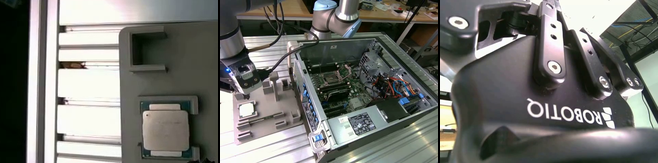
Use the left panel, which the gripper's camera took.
Input: What distance is the surface at column 146, row 45 from the camera at?
[1] 259 millimeters
[2] 435 millimeters
[3] 154 millimeters
Output: [1] 259 millimeters
Input: How far back from the lens is the cpu seen at column 164, row 129?
[1] 242 millimeters
[2] 416 millimeters
[3] 715 millimeters
Output: [1] 242 millimeters
Input: When you look at this picture and think about how far things are from the camera, which would you say is nearer, the surface at column 213, row 85 or the surface at column 48, row 141?
[1] the surface at column 213, row 85
[2] the surface at column 48, row 141
Output: [1] the surface at column 213, row 85
